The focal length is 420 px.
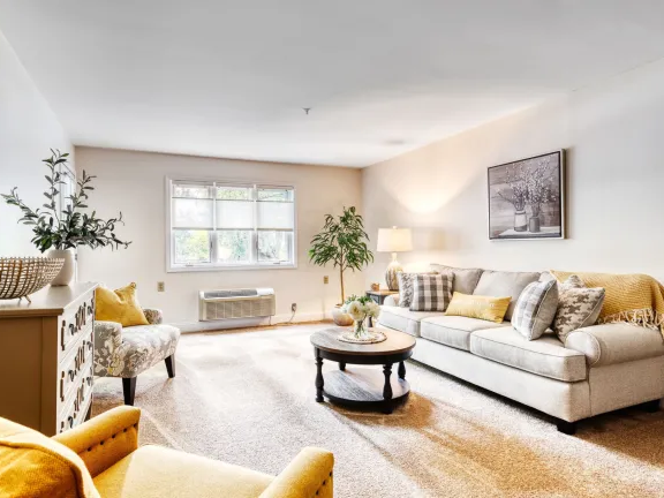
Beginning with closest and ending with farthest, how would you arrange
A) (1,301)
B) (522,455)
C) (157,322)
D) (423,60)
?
1. (1,301)
2. (522,455)
3. (423,60)
4. (157,322)

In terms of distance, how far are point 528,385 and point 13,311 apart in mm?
2839

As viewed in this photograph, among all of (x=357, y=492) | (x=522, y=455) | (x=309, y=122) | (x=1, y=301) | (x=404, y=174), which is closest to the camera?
(x=1, y=301)

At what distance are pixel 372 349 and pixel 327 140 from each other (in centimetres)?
288

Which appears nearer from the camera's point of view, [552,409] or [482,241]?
[552,409]

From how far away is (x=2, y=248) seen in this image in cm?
230

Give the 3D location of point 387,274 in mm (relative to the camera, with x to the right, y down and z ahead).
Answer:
(684, 325, 5311)

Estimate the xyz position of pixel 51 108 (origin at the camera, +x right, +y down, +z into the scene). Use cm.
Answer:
(-249, -124, 352)

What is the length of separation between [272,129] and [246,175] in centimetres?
158

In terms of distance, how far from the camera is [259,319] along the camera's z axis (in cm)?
584

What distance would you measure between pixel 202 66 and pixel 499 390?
308cm

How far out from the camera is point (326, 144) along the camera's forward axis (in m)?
5.12

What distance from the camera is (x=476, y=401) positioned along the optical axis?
310 cm

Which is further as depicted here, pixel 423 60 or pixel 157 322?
pixel 157 322

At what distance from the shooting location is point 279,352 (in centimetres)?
442

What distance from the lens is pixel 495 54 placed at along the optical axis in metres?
2.87

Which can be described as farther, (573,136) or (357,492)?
(573,136)

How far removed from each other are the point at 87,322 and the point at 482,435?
232 centimetres

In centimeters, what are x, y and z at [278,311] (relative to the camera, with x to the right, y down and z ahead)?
(-80, 92, 606)

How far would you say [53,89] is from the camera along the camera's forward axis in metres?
3.13

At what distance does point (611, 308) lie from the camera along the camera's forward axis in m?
3.04

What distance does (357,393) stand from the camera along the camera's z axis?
3.11 metres

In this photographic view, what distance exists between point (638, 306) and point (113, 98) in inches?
166
